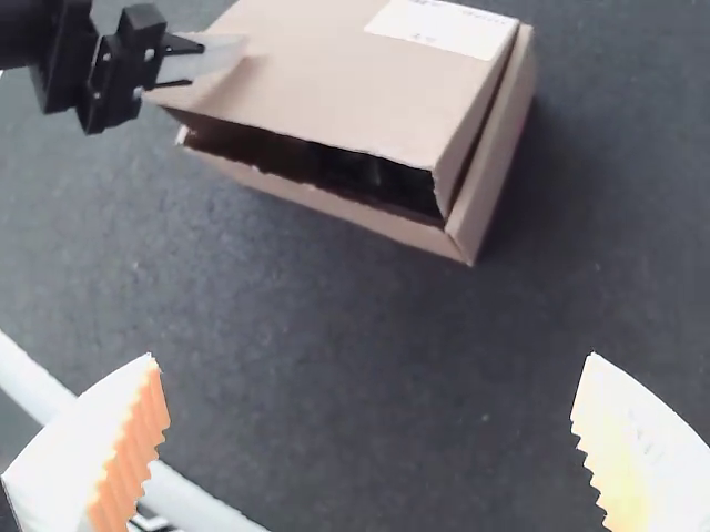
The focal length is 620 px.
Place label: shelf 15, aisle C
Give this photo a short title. Cardboard Box on a Dark Surface
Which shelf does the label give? The label gives shelf 15.
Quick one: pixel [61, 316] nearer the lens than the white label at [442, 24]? No
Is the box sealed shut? No, there is an open gap along its front edge.
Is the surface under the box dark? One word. Yes
